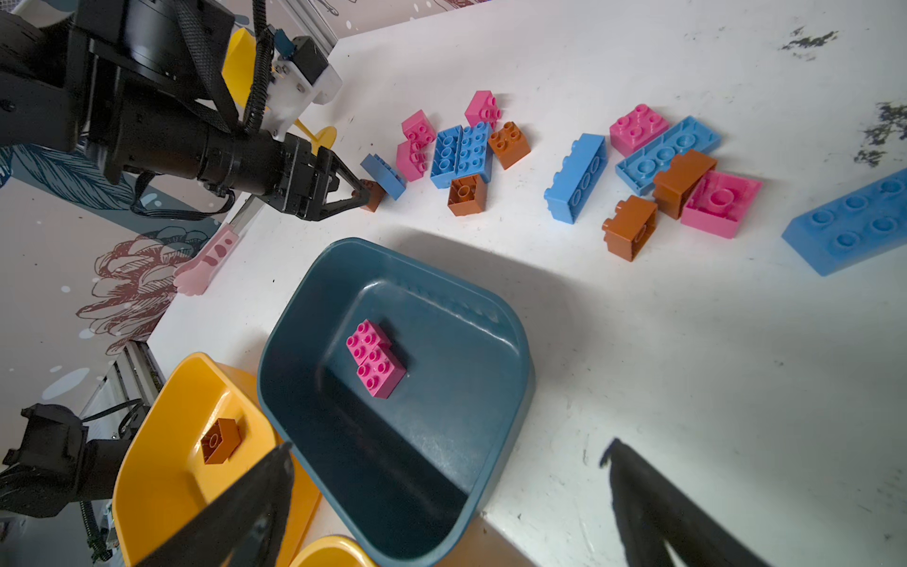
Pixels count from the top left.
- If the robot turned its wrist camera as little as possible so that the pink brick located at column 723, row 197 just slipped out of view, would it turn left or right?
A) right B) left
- B)
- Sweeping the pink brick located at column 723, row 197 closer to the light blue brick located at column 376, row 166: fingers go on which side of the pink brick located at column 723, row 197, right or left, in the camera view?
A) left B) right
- B)
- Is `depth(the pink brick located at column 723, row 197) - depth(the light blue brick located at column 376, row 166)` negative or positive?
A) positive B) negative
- B)
